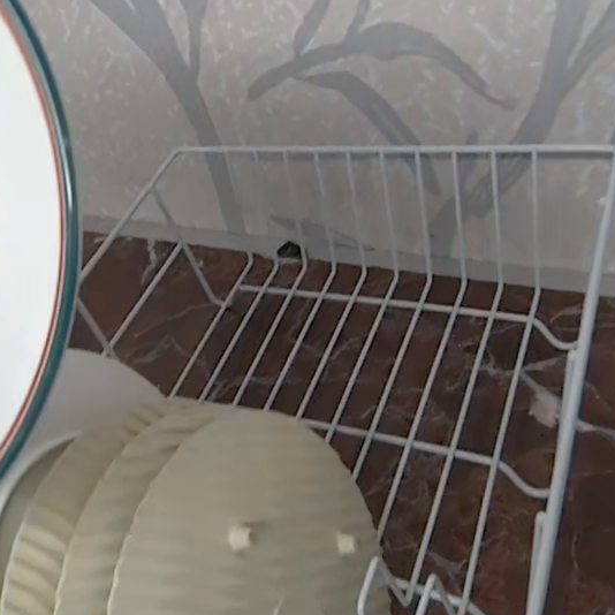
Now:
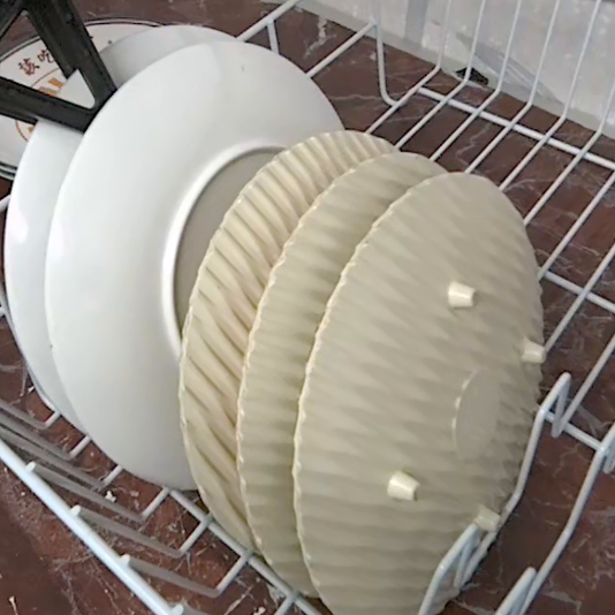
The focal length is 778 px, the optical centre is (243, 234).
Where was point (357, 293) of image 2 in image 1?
[133, 585]
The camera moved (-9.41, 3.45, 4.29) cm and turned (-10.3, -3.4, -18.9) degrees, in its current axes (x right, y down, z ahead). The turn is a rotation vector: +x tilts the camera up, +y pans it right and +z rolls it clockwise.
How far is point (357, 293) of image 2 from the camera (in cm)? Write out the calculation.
In image 1: (133, 585)
Lens distortion: small, but non-square pixels can throw off triangulation
Depth ≈ 27.5 cm
